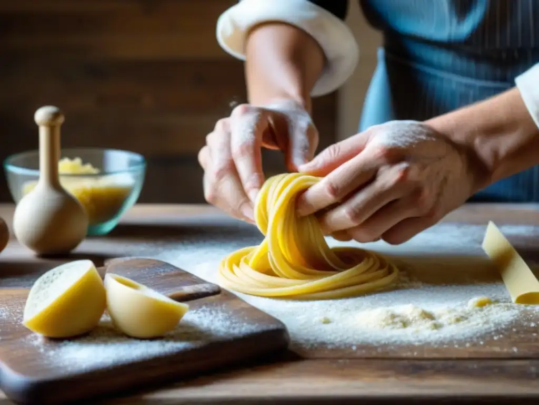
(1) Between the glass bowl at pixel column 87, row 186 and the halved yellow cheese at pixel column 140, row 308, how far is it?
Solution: 0.36 m.
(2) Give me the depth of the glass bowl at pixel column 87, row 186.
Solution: 1.29 m.
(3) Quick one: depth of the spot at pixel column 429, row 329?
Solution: 1.02 m.
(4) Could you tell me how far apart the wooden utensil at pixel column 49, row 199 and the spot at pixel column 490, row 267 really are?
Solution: 0.45 m.
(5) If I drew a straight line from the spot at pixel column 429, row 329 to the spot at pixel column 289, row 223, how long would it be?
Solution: 0.21 m.
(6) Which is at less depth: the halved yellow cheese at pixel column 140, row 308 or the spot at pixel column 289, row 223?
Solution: The halved yellow cheese at pixel column 140, row 308.
